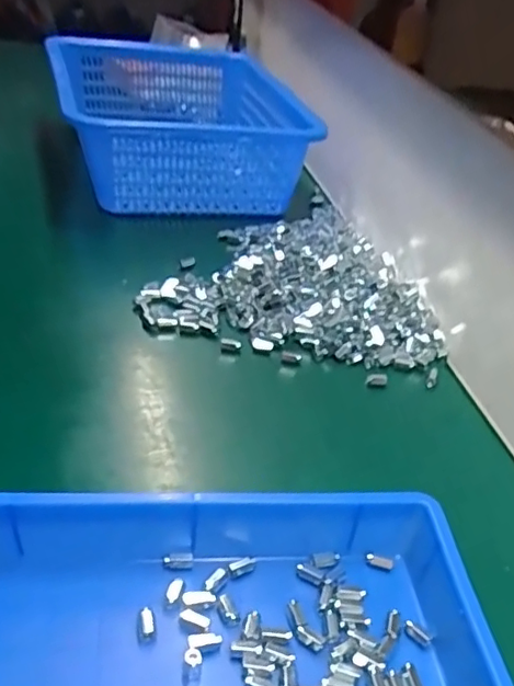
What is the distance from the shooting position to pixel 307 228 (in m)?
0.983

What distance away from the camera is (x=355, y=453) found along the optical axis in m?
0.643

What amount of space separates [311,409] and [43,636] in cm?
36.4

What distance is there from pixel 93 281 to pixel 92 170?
0.180 metres

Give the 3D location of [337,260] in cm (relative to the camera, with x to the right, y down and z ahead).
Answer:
(10.4, -9.3, 85.6)

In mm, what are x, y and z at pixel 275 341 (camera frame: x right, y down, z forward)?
(22, 7, 735)

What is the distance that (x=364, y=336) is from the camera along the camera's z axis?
739 mm

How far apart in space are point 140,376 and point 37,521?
0.255 metres

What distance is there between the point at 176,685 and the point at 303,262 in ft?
1.925

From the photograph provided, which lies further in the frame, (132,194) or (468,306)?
(132,194)

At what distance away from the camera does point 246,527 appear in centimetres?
45.5

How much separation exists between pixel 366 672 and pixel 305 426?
0.983ft

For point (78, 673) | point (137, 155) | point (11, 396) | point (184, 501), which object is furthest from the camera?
point (137, 155)

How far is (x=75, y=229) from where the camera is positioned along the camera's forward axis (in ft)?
3.221

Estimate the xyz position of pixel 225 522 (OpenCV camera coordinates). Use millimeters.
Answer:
(-24, 134, 450)

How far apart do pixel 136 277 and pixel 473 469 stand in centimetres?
46.6

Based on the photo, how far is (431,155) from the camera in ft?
2.994

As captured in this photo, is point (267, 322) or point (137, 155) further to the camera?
point (137, 155)

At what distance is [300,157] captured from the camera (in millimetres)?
1001

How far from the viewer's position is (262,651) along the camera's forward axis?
15.25 inches

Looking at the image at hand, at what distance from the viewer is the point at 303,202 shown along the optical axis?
1.123 metres

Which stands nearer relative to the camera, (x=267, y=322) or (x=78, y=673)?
(x=78, y=673)

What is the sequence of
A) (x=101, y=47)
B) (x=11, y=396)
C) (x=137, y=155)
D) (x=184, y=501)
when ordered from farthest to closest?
(x=101, y=47), (x=137, y=155), (x=11, y=396), (x=184, y=501)
